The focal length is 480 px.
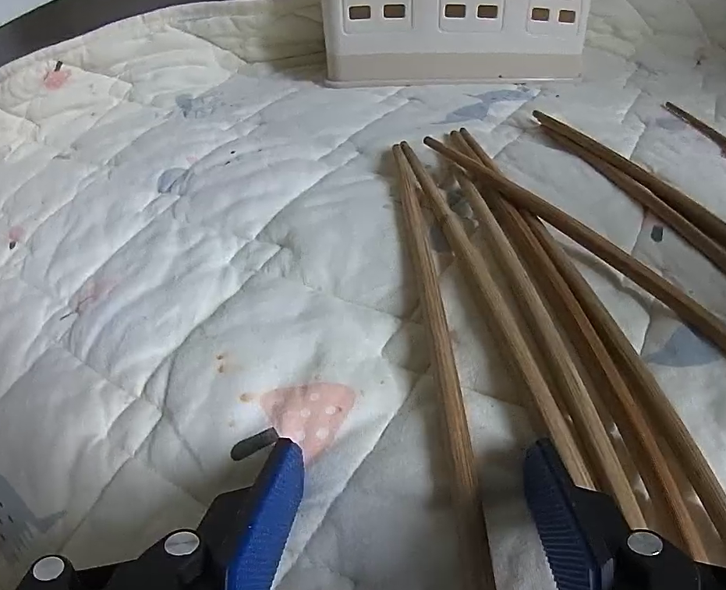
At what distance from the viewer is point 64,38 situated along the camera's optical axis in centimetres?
29.9

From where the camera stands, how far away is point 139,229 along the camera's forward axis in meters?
0.206

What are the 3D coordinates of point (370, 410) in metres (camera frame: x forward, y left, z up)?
(0.131, -0.002, -0.032)

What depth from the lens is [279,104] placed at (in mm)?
294

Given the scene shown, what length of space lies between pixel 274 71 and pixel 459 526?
1.124 feet

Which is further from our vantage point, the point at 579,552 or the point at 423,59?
the point at 423,59

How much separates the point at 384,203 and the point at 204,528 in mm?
151

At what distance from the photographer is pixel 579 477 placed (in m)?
0.106

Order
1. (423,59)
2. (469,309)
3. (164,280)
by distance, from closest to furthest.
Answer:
(469,309) → (164,280) → (423,59)

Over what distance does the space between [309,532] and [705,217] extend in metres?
0.203

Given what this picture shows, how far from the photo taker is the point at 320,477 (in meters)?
0.118

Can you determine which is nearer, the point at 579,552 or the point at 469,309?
the point at 579,552

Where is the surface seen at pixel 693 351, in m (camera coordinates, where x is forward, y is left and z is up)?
(0.134, -0.111, -0.018)

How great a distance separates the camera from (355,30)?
28.1cm

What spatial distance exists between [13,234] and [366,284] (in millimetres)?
216

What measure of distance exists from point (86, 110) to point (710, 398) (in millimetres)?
430

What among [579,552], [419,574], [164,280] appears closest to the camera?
[579,552]

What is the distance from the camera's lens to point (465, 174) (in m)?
0.208

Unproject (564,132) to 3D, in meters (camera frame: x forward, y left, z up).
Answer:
(0.231, -0.106, 0.089)

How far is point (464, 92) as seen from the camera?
28.9cm

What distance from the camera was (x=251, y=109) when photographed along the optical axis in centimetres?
29.1

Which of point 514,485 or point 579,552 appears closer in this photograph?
point 579,552

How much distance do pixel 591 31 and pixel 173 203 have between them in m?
0.391
